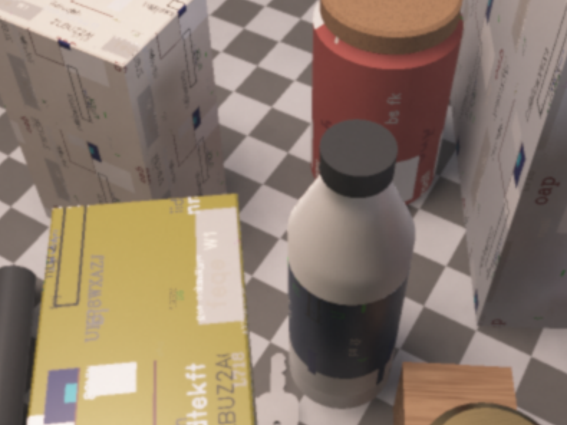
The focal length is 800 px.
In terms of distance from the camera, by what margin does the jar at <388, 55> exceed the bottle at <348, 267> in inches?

~3.2in.

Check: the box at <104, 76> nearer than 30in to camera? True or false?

True.

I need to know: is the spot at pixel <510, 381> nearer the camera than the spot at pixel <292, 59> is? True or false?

True.

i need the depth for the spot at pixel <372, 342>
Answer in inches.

~14.8in.

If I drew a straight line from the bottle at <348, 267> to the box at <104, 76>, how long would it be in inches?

~5.6in.

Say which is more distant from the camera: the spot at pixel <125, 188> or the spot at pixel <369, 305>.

The spot at pixel <125, 188>.

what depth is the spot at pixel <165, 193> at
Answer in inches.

~17.1in.

